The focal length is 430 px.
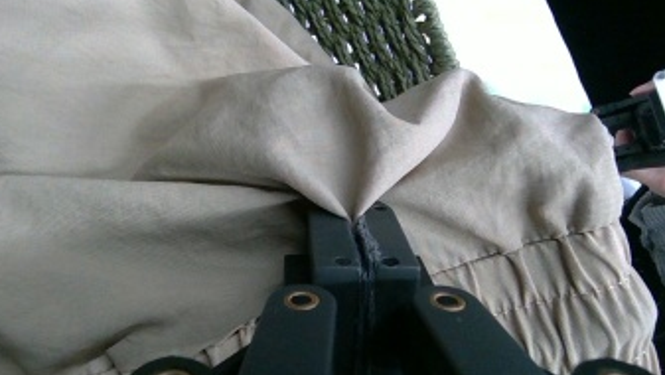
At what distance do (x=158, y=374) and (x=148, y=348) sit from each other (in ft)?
0.188

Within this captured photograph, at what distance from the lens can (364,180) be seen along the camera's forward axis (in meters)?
0.113

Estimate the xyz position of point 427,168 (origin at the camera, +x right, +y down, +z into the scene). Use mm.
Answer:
(31, -6, 143)

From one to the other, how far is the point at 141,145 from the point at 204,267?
0.051 meters

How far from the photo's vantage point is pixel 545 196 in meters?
0.150

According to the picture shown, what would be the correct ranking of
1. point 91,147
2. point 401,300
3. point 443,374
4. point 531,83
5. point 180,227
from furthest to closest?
point 531,83
point 91,147
point 180,227
point 401,300
point 443,374

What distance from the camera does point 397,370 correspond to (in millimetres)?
86

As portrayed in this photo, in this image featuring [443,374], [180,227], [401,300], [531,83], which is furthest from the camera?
[531,83]

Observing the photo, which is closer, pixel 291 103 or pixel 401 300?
pixel 401 300

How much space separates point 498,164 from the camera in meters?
0.146

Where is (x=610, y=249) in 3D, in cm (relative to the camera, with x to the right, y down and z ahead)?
(9.3, 2.1, 14.7)

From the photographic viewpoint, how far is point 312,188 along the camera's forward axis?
0.348ft

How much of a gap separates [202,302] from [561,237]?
122 millimetres

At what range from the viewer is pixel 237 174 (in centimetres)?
11.1

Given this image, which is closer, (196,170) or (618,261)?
(196,170)

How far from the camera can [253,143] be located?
108 mm

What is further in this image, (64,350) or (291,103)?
(291,103)

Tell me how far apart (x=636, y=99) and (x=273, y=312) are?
47.3 centimetres

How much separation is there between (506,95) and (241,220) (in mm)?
426

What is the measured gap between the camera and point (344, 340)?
84 mm

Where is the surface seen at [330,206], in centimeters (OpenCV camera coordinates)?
(-0.1, 0.5, 10.7)

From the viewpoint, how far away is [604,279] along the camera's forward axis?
143mm

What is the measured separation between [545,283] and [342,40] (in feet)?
0.481
